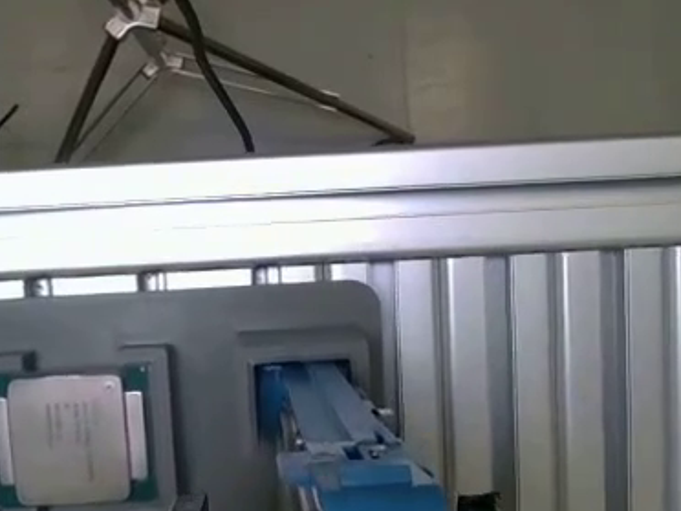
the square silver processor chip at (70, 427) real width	3.9cm
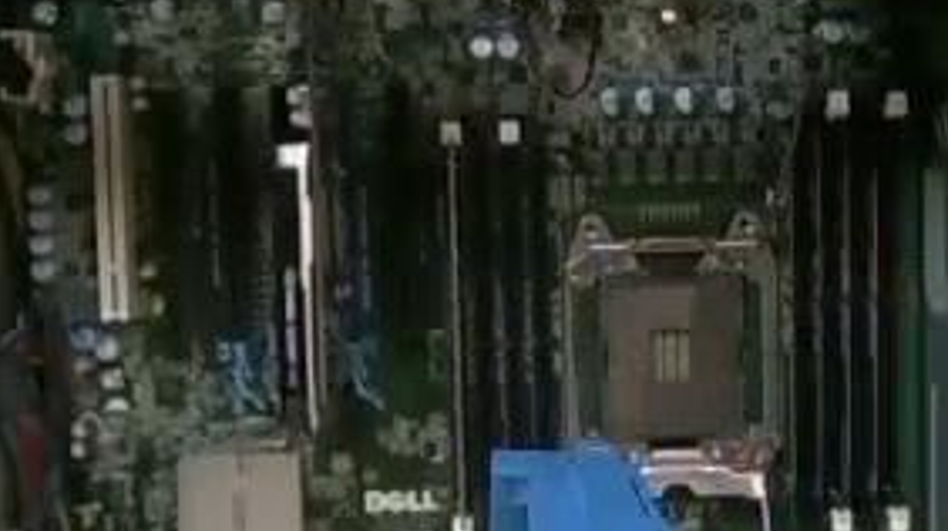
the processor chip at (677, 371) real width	4.9cm
